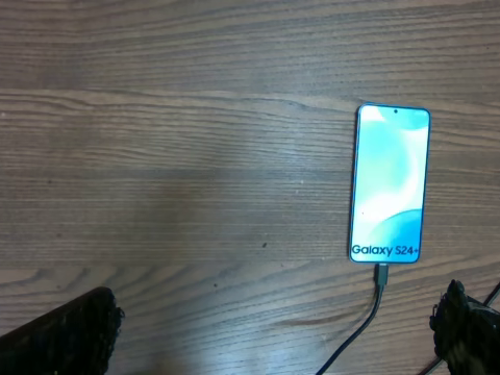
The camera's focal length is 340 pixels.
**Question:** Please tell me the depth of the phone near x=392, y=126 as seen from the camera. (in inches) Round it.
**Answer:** 13 in.

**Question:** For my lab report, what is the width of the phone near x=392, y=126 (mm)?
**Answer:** 75 mm.

